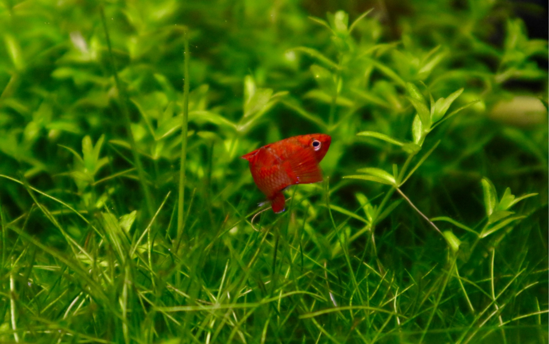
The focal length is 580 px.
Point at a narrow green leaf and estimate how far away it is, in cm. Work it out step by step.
Pixel: (369, 178)
Edge pixels: (343, 176), (393, 183)
Size in pixels = √((393 − 343)² + (183 − 176)²) = 50 px
True size ≈ 2.0 cm
Distance = focal length × true size ÷ size in pixels = 580 × 2.0 ÷ 50 = 23.2 cm
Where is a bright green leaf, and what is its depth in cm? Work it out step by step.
Pixel: (381, 137)
Edge pixels: (358, 133), (404, 143)
Size in pixels = √((404 − 358)² + (143 − 133)²) = 47 px
True size ≈ 1.9 cm
Distance = focal length × true size ÷ size in pixels = 580 × 1.9 ÷ 47 = 23.4 cm
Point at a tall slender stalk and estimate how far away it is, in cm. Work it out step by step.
Pixel: (183, 137)
Edge pixels: (178, 245), (186, 31)
Size in pixels = √((186 − 178)² + (245 − 31)²) = 214 px
True size ≈ 7.9 cm
Distance = focal length × true size ÷ size in pixels = 580 × 7.9 ÷ 214 = 21.4 cm
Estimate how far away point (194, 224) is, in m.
0.244
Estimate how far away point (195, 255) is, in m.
0.215
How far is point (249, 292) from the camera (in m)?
0.228
